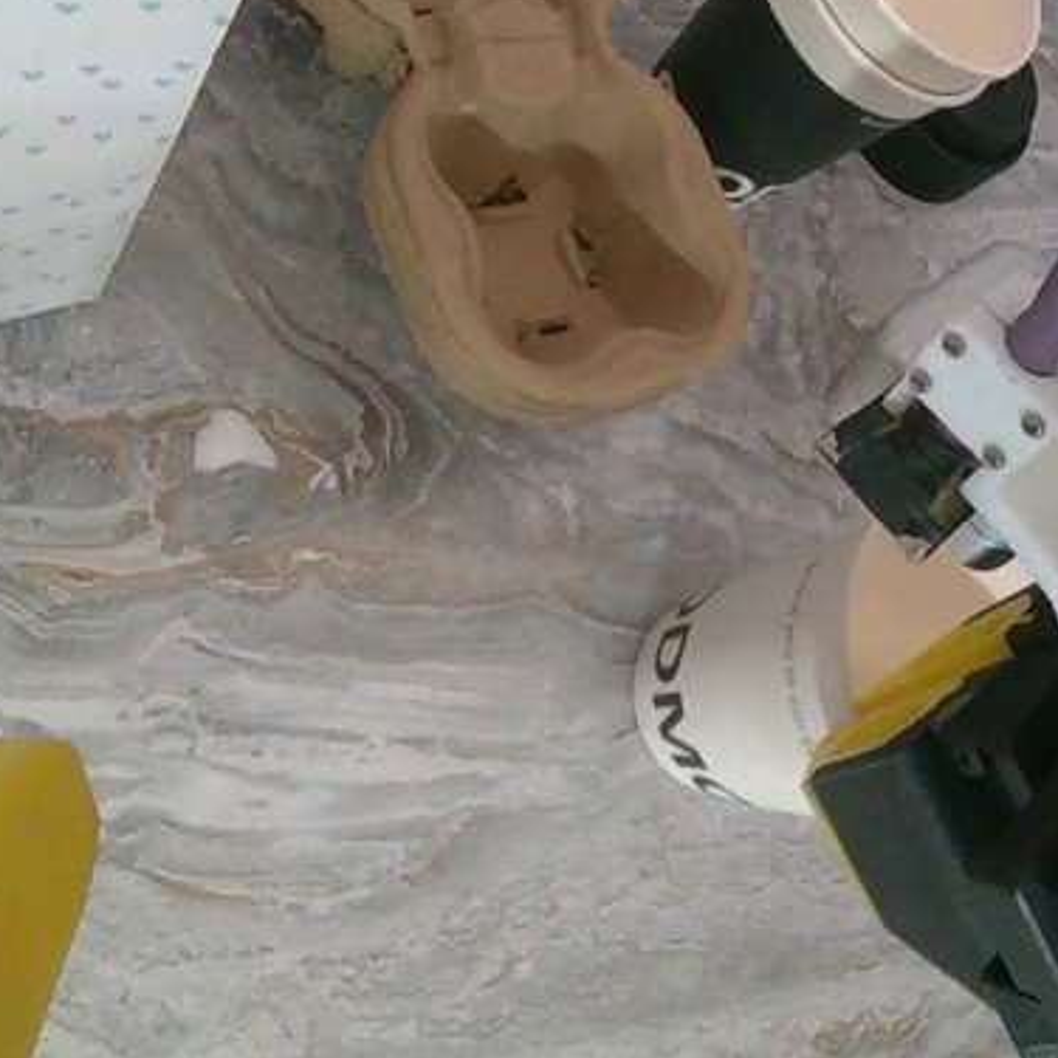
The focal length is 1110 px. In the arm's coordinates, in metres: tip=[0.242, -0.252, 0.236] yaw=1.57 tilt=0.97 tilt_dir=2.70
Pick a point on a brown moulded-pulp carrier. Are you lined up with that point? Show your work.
Brown moulded-pulp carrier: pixel (529, 162)
Going straight down, the gripper lands at: (154, 831)
Offset right in the image ~ 0.071 m
Offset up in the image ~ 0.191 m
Image right, in the arm's axes = (cos(yaw), sin(yaw)) = (cos(1.57), sin(1.57)) = (0.001, 1.000)
Image up, in the arm's axes = (-sin(yaw), cos(yaw)) = (-1.000, 0.001)
Move = offset right * image right + offset up * image up = 0.071 * (0.001, 1.000) + 0.191 * (-1.000, 0.001) = (-0.191, 0.071) m
Goal = tip + move = (0.242, -0.252) + (-0.191, 0.071) = (0.051, -0.181) m
Distance to move = sqrt((-0.191)**2 + 0.071**2) = 0.204 m
Lined up (within 0.02 m)? 0.204 >= 0.02, so no
